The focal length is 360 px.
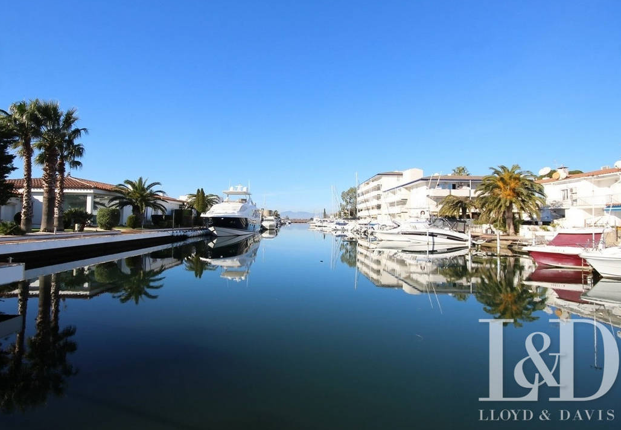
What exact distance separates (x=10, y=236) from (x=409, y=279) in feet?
79.1

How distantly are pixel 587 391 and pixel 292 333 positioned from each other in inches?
239

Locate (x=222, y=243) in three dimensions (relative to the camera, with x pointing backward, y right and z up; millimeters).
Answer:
(-40462, -9785, -3200)

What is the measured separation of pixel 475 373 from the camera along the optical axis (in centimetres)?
702

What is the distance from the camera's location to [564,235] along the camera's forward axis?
865 inches

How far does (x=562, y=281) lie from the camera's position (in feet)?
57.5

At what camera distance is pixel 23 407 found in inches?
214

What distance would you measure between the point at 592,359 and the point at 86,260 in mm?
24138

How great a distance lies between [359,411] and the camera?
5.46m

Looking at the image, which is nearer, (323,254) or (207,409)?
(207,409)

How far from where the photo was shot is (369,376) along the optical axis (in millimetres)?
6747

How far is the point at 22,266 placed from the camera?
33.8 feet

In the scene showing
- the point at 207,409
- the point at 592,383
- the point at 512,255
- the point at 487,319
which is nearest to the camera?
the point at 207,409

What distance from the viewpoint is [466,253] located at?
3105cm

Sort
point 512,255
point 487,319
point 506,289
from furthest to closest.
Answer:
1. point 512,255
2. point 506,289
3. point 487,319

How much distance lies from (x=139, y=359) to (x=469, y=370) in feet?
21.6

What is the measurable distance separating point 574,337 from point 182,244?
35.6 meters

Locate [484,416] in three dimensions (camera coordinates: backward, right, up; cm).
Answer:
(-549, 262, -301)

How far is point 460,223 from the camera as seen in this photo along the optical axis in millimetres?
48720

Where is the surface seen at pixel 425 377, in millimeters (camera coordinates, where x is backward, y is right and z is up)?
(-6758, 2124, -3008)

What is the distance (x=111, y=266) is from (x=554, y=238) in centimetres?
2667

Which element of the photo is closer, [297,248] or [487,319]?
[487,319]
